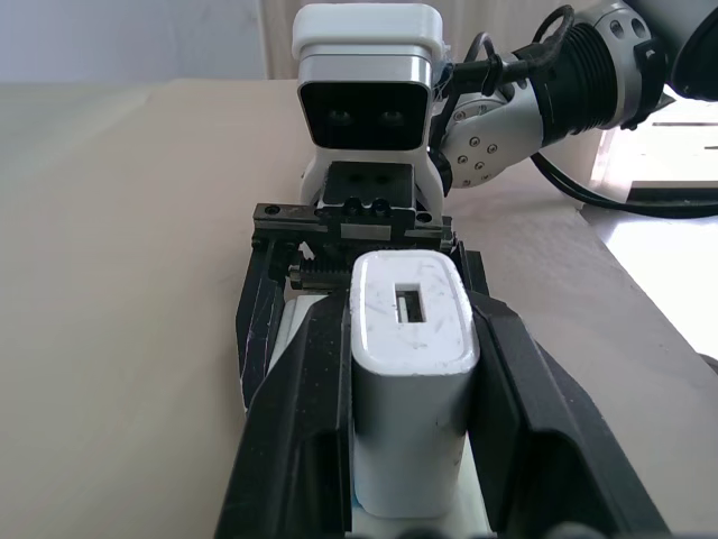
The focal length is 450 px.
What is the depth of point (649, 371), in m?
0.192
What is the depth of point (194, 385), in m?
0.185
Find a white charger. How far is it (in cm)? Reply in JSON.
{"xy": [408, 381], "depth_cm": 7.1}
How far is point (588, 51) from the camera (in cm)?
23.0
